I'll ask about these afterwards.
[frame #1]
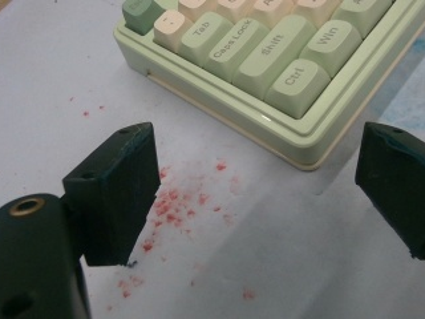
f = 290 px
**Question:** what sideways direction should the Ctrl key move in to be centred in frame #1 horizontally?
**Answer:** left

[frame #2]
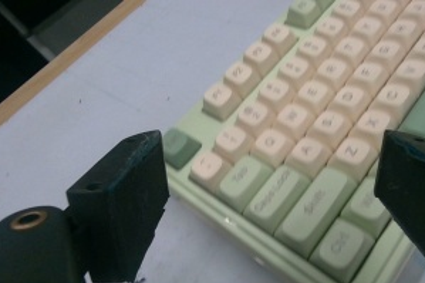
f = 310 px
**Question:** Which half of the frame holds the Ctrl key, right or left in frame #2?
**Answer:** right

